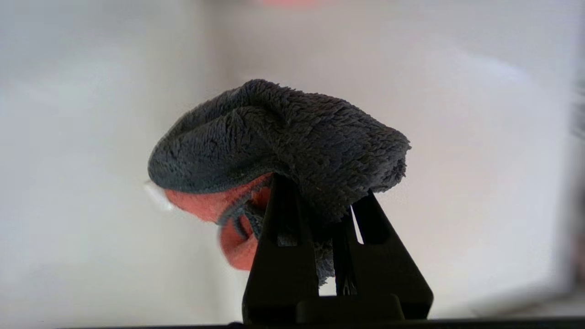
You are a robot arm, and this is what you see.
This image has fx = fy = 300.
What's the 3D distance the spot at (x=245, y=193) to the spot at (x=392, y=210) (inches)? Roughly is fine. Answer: Approximately 8 inches
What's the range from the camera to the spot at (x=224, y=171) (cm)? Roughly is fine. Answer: Approximately 15 centimetres
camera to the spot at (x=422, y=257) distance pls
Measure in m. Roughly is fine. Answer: Approximately 0.32 metres
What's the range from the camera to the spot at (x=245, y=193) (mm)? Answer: Approximately 156 millimetres
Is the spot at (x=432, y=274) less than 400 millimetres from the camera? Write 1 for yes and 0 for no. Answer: 1
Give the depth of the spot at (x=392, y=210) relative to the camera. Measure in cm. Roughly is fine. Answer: Approximately 31 centimetres
